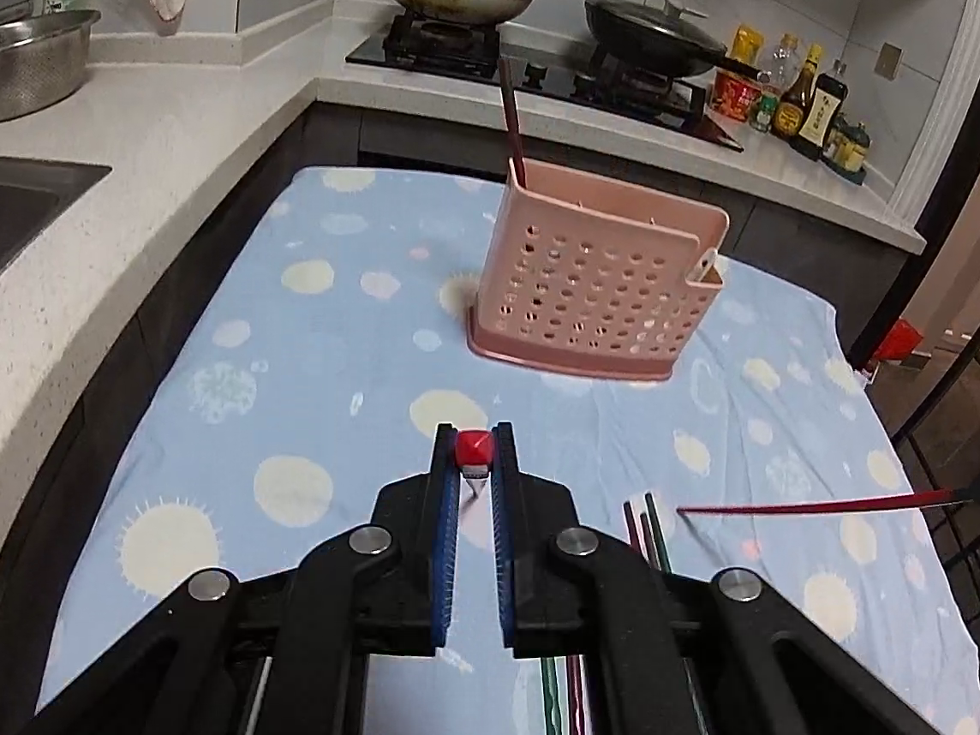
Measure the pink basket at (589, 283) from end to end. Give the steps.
Physical size: about 16.0 cm
Edge pixels: (577, 375), (625, 182)
Size in the image = sqrt((625 - 577)^2 + (375 - 182)^2) = 199 px
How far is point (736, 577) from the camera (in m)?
0.060
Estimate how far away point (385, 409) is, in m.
0.357
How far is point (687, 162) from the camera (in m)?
0.820
